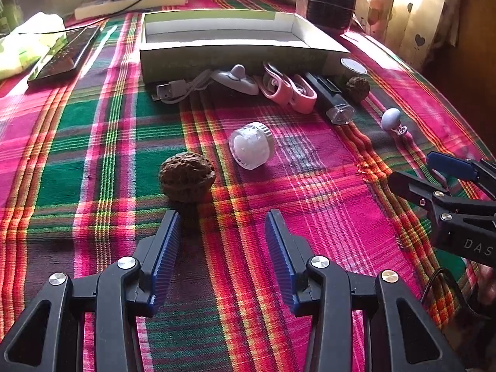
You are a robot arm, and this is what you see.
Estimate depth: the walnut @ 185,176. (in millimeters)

127 millimeters

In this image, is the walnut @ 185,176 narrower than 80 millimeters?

yep

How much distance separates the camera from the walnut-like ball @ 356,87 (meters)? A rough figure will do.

0.22 meters

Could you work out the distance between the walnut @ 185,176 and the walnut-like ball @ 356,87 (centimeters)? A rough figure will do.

20 centimeters

